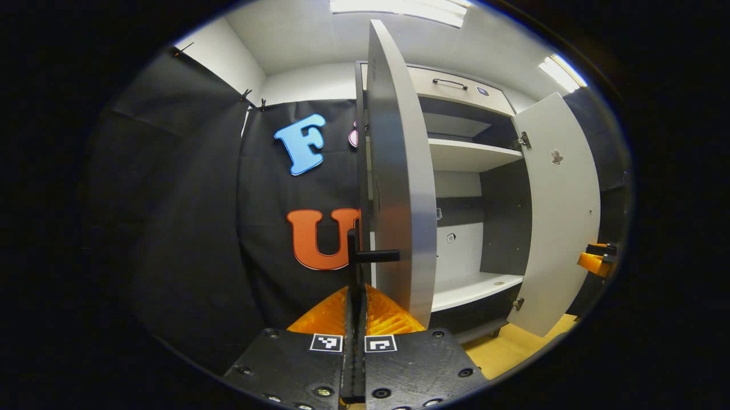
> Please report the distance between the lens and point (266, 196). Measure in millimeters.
670 millimeters.
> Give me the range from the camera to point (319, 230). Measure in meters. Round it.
0.69 meters.
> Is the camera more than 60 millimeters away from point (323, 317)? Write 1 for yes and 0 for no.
1
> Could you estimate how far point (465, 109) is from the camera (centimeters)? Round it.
38 centimeters.
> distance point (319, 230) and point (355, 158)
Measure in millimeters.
368 millimeters.
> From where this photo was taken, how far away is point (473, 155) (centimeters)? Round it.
40 centimeters.
